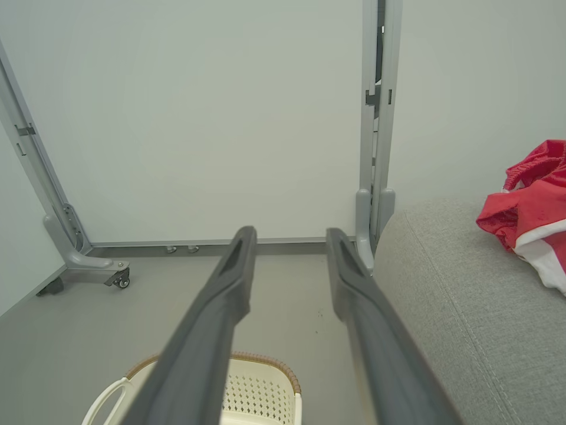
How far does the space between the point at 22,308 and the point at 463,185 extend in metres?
1.35

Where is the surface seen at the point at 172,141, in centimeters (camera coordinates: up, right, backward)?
(19.9, -31.4, -81.2)

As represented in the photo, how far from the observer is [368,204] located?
830mm

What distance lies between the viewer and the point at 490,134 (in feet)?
2.36

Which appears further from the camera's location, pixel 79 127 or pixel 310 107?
pixel 79 127

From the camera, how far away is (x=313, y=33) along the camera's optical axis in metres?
0.67

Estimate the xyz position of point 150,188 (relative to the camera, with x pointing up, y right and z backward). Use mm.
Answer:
(75, -412, -886)

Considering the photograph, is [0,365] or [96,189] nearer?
[0,365]

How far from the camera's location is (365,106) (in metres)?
0.73

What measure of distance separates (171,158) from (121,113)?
0.18m

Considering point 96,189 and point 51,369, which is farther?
point 96,189

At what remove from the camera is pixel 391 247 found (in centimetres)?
48.5

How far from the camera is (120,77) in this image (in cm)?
74.5

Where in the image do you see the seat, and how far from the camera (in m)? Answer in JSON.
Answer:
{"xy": [463, 319], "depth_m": 0.296}

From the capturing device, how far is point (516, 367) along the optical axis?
23.6cm

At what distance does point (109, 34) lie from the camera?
2.293 ft

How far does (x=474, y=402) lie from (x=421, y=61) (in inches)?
27.00

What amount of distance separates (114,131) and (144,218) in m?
0.28
